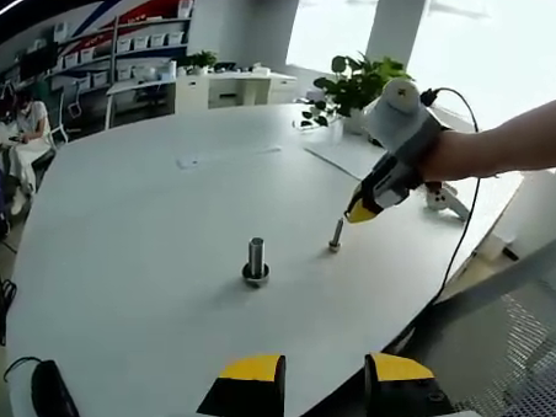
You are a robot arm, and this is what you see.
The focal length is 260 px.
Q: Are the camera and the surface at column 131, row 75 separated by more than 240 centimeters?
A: Yes
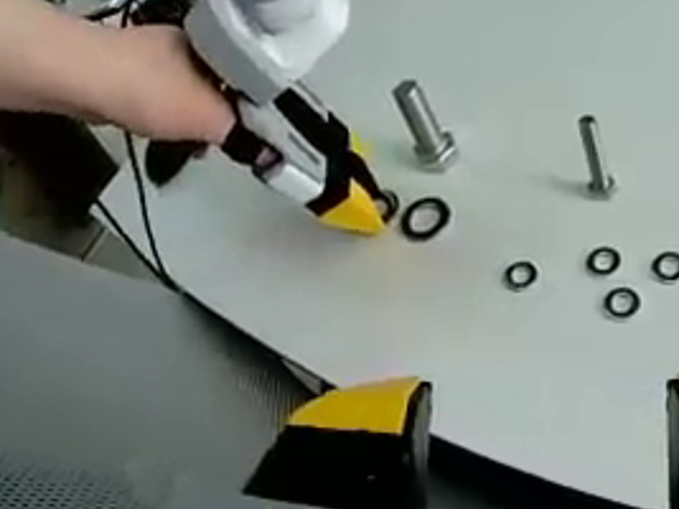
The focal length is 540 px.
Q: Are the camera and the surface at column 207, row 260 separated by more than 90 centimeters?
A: No
